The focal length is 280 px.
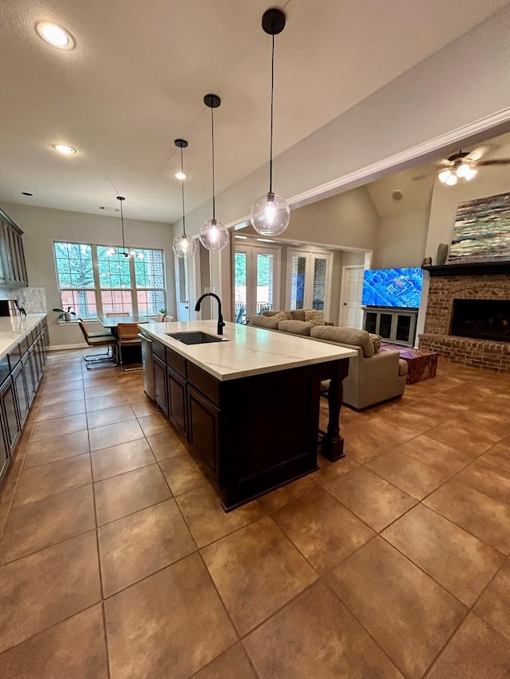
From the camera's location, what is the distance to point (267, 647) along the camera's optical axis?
1.04m

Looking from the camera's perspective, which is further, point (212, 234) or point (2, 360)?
point (212, 234)

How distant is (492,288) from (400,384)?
3.16 meters

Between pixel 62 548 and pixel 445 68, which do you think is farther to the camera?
pixel 445 68

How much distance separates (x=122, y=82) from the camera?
214 cm

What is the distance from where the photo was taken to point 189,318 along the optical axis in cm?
636

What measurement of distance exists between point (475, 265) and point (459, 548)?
5.00m

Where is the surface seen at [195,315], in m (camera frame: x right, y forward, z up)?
(-1.27, 5.93, 0.52)

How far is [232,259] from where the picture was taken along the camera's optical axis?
496 cm

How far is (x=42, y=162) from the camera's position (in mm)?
3514

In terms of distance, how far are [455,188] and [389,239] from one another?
6.85 ft

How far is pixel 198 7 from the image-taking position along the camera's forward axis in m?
1.57

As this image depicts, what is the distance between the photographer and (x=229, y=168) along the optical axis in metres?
3.70

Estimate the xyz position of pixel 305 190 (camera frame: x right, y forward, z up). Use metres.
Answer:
(0.55, 3.01, 1.63)

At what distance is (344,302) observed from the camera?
838 centimetres

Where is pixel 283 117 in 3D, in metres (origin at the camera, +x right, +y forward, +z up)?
(0.26, 2.58, 2.07)

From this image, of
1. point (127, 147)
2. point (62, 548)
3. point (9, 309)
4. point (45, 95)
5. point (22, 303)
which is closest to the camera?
point (62, 548)

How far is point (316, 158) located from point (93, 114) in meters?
2.15

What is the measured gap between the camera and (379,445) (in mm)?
2369

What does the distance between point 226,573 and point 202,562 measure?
0.44 ft

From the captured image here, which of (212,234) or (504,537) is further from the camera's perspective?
(212,234)

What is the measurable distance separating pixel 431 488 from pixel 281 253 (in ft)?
20.0

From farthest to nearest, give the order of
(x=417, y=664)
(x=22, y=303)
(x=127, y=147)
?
(x=22, y=303) > (x=127, y=147) > (x=417, y=664)
